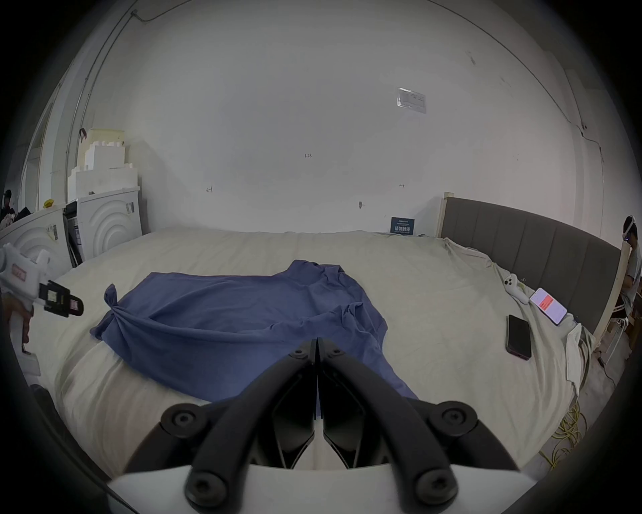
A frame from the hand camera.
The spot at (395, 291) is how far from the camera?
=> 47.7 cm
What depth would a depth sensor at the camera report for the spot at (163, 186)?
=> 99.5 cm
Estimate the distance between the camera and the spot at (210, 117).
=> 87.2 cm
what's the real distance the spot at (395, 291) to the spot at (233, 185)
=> 108.4 cm
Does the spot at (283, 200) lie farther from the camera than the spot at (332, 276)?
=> yes
